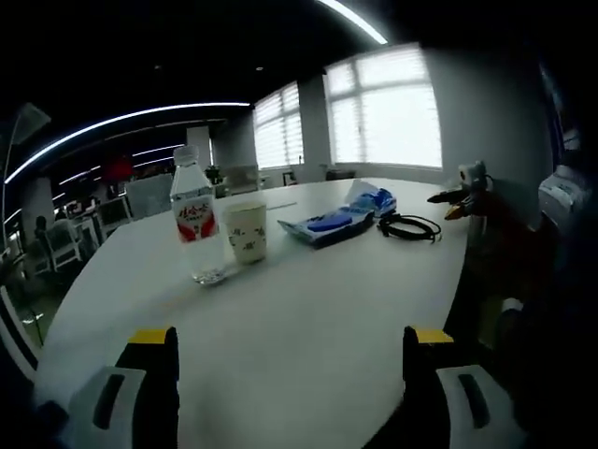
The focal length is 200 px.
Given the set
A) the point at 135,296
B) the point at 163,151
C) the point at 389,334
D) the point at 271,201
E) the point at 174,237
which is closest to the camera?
the point at 389,334

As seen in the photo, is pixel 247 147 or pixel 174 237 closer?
pixel 174 237

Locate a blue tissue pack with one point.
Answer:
(372, 198)

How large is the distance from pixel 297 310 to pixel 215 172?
382.9 centimetres

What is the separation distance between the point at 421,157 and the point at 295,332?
8.346ft

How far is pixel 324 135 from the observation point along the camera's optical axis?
2.92 m

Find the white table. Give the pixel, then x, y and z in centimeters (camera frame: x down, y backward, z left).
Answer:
(307, 310), at (7.2, -18.8, -1.3)

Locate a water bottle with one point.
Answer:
(192,218)

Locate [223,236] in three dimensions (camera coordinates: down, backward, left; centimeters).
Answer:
(-0.4, -43.1, 16.3)

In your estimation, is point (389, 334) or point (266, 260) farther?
point (266, 260)

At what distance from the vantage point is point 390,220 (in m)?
0.43

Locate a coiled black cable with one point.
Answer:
(410, 226)

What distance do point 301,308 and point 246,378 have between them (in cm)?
9.3

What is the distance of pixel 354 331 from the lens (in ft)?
0.50

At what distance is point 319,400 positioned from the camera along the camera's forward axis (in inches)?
3.76

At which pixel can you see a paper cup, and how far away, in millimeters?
(247, 230), 270 millimeters

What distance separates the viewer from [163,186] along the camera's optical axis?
1.29 meters

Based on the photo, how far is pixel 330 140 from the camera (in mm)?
2866

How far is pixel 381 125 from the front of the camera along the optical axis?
2177 mm

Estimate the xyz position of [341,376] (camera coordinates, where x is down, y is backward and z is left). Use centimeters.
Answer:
(9.8, -11.2, -3.3)

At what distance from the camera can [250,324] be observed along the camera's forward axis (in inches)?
6.78

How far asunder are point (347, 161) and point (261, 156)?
2576mm
